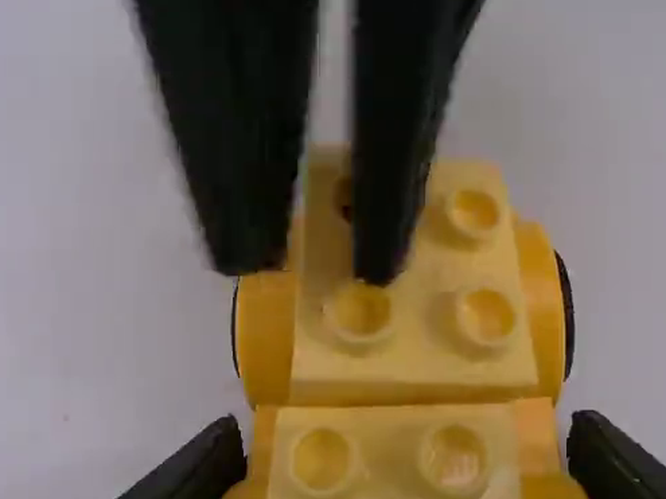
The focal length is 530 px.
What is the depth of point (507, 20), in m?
0.184
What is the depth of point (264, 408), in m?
0.082
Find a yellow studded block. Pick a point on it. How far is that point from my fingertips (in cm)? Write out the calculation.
Where the fingertips would meet: at (408, 444), depth ≈ 9.5 cm
Yellow studded block: at (408, 487), depth ≈ 6.2 cm
Forward = object depth - fingertip depth = 6.2 - 9.5 = -3.3 cm
Right of the fingertips ≈ 0.0 cm
Down from the fingertips ≈ -0.7 cm
Total distance = √(forward² + right² + down²) = √((-3.3)² + 0.0² + (-0.7)²) = 3.4 cm
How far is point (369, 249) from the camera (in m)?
0.060
